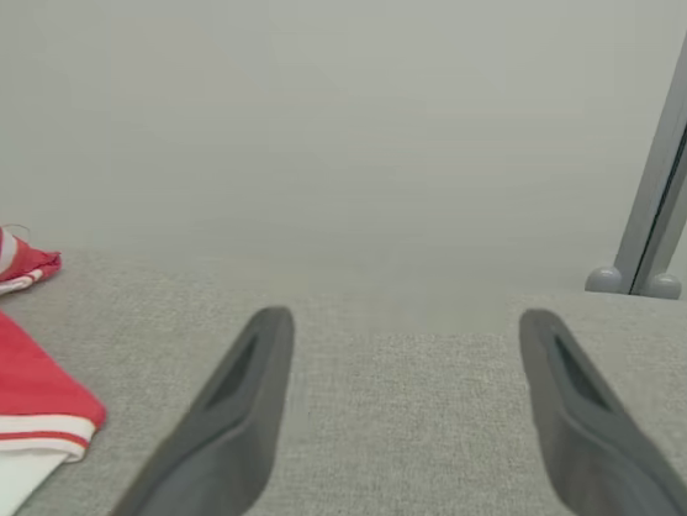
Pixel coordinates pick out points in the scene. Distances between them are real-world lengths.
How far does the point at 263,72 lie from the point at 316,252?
20.3 cm

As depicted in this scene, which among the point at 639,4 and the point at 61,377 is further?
the point at 639,4

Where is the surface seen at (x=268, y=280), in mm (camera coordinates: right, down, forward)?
(-44, 14, 373)

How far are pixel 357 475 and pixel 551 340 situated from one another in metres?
0.157

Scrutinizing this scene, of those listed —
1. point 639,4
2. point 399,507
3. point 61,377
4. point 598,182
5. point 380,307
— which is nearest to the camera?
point 399,507

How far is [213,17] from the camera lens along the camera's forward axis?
60.8 cm

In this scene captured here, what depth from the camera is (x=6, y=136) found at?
27.54 inches

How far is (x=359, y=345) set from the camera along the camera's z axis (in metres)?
0.308

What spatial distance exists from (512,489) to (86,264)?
292 millimetres

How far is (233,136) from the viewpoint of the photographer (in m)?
0.660

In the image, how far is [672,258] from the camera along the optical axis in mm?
651

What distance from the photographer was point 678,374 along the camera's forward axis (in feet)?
0.958

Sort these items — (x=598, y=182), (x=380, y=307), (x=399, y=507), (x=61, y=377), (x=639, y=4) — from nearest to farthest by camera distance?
1. (x=399, y=507)
2. (x=61, y=377)
3. (x=380, y=307)
4. (x=639, y=4)
5. (x=598, y=182)

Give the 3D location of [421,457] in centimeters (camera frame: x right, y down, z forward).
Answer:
(3.1, 8.0, 23.8)

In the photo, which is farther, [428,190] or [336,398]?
[428,190]

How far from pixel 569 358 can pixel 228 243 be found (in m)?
0.654

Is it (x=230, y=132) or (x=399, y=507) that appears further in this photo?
(x=230, y=132)

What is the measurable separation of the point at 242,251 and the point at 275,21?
0.255 meters

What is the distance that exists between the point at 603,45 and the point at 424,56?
173 millimetres

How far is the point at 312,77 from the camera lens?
24.38 inches

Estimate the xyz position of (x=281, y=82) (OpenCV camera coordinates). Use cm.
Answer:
(-6.0, -17.5, 62.6)

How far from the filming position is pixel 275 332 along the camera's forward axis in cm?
9.7

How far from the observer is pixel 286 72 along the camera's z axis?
24.45 inches
